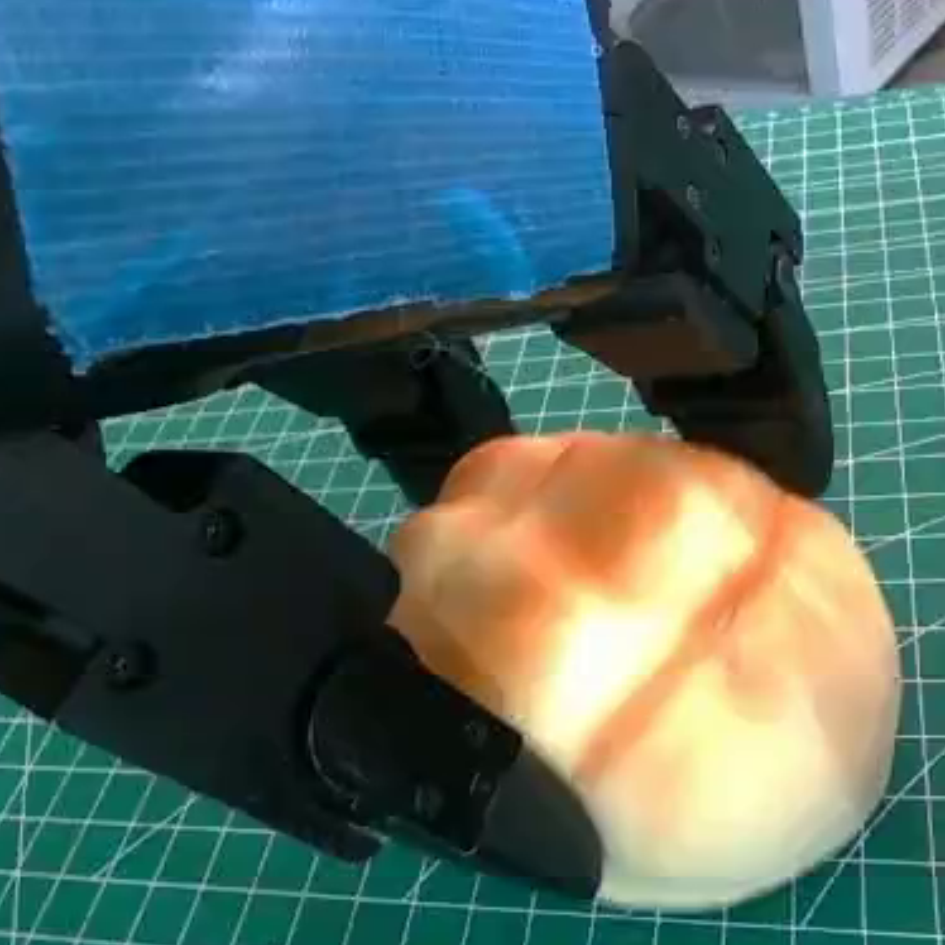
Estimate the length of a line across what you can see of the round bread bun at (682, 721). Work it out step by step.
Real span ~ 6.6 cm
Edges: (566, 433), (753, 896)
Span in pixels = sqrt((753 - 566)**2 + (896 - 433)**2) = 499 px
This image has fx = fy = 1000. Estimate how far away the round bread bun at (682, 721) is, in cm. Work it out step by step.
Depth = focal length * real span / span in pixels = 1000 * 6.6 / 499 = 13.2 cm
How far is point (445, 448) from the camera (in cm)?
14.3
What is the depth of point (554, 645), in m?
0.121
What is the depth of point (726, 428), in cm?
13.6
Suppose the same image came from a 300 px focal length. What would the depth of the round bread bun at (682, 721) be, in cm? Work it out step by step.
Depth = focal length * real span / span in pixels = 300 * 6.6 / 499 = 4.0 cm
